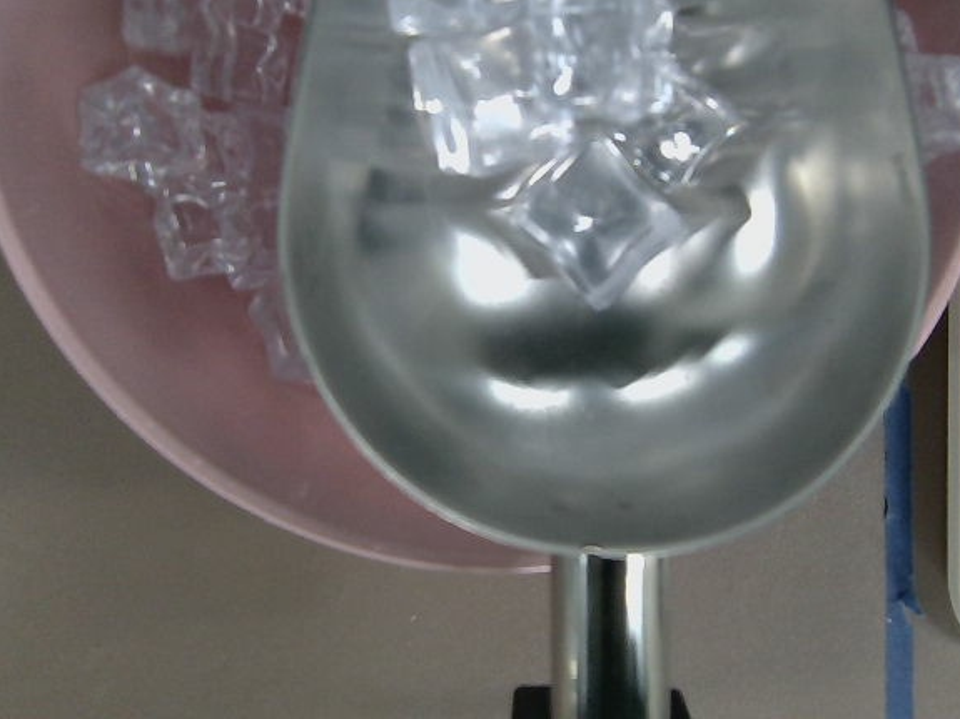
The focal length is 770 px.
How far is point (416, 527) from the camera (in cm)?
14.8
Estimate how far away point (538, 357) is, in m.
0.156
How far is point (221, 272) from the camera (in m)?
0.174
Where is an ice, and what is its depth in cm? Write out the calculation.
Position in the image: (588, 209)
Endpoints: (548, 165), (642, 267)
Apparent span = √((642 - 548)² + (267 - 165)²) = 139 px
True span ≈ 3.0 cm
Distance from the camera = focal length × true span / apparent span = 770 × 3.0 / 139 = 16.6 cm
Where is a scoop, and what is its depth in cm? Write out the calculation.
Position in the image: (636, 431)
Endpoints: (294, 318), (919, 318)
Apparent span = 919 - 294 = 625 px
True span ≈ 12.0 cm
Distance from the camera = focal length × true span / apparent span = 770 × 12.0 / 625 = 14.8 cm
